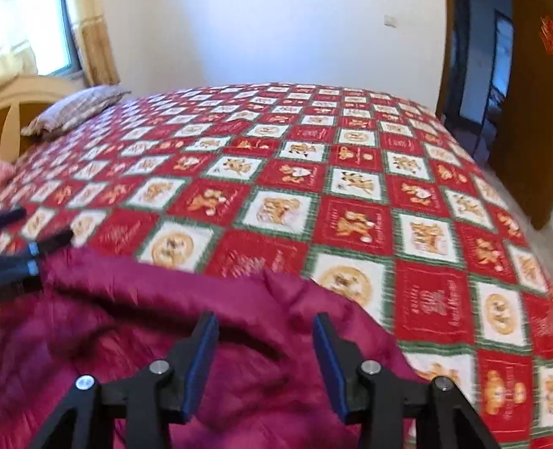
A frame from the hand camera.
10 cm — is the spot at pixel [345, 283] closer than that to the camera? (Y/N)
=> N.
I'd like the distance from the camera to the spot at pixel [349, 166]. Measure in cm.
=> 41.6 cm.
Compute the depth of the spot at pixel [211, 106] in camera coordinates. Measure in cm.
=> 77.2 cm.
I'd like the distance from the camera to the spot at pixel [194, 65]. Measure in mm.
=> 1736 mm.
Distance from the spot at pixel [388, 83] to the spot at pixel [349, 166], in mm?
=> 1715 mm.
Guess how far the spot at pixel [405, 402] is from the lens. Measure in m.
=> 0.058 m.
